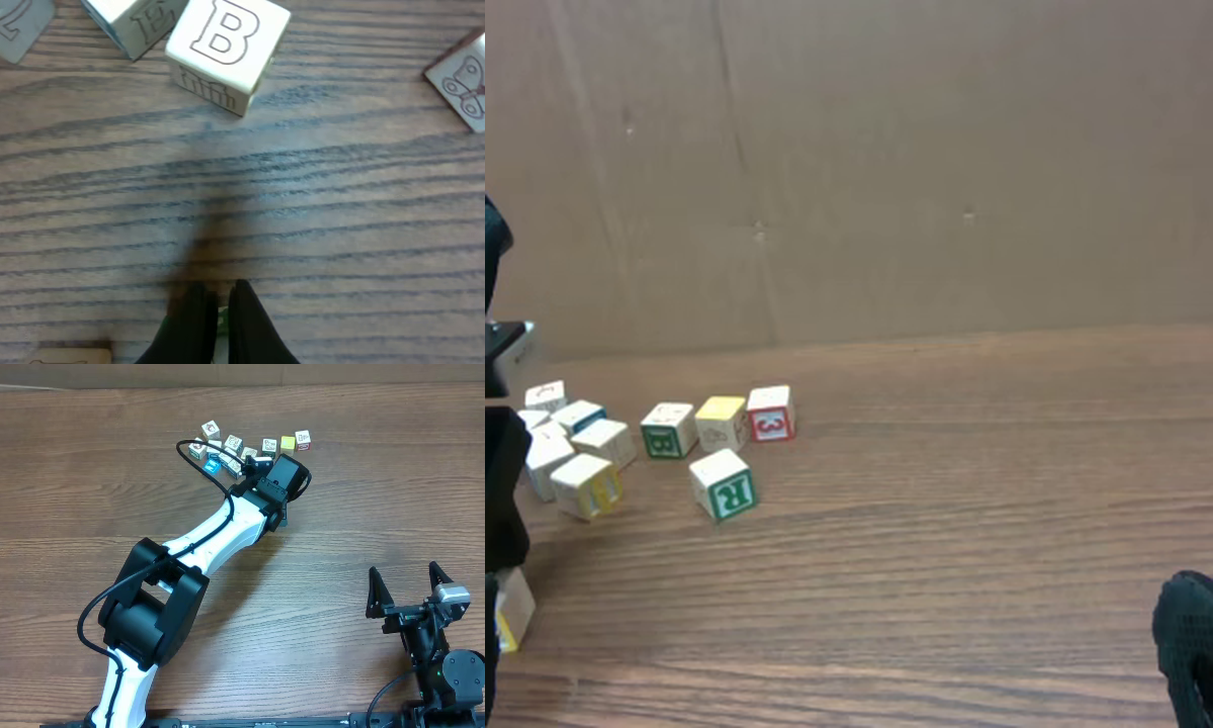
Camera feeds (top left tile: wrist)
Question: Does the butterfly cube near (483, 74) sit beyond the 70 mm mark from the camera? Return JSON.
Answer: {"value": true}

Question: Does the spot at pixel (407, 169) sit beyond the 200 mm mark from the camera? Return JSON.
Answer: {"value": false}

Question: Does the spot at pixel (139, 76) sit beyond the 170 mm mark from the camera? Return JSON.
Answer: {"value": false}

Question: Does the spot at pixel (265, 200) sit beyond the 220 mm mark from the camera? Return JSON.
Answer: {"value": false}

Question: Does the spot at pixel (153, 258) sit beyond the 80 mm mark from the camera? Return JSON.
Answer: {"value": true}

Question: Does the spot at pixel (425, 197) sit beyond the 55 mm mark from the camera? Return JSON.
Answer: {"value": true}

